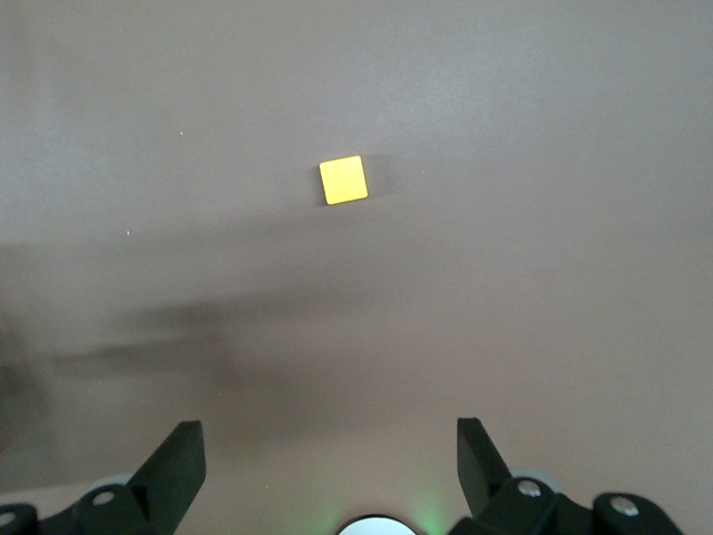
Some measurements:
(1) So how far away from us is point (555, 41) in this picture?
Solution: 514 millimeters
(2) Can you estimate how far the block at (343, 180) is from point (492, 236)?
Solution: 215 millimeters
(3) is point (619, 56) further away than 400 millimeters from cam
Return a boolean.
Solution: True
(4) How far is the block at (343, 180) from me, looking through this camera?
Solution: 520 millimeters
(5) From where this photo was taken, how far away is point (492, 236)?
Solution: 576 millimeters
(6) Please give distance of point (555, 41) from point (462, 31).
Solution: 112 millimeters
(7) Estimate the distance between the camera and point (23, 222).
Solution: 581 millimeters
